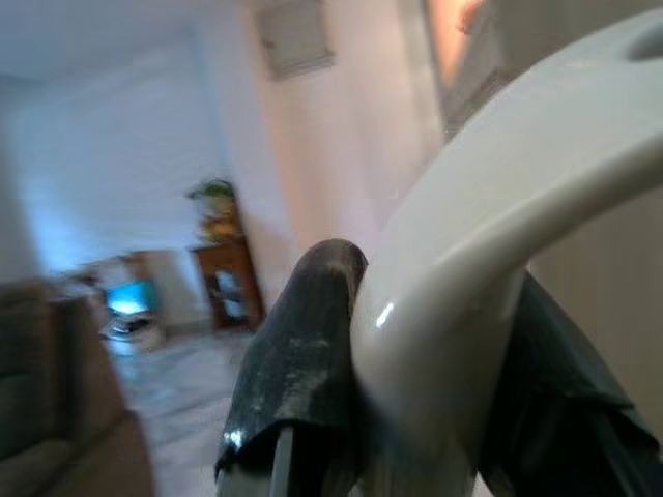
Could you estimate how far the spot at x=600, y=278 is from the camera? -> Roughly 30.8in.
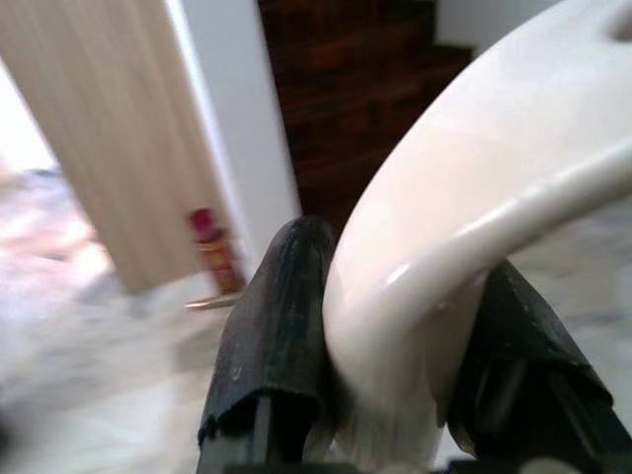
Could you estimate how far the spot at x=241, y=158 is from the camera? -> Roughly 35.7in.
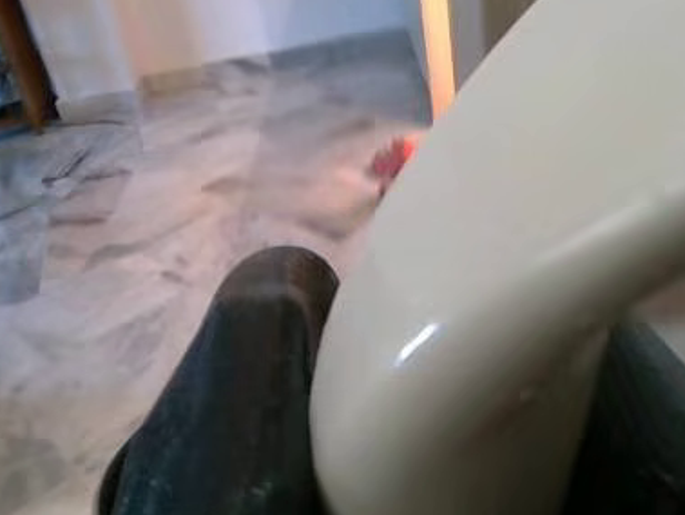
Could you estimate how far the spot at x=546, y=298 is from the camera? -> Roughly 2.6in.
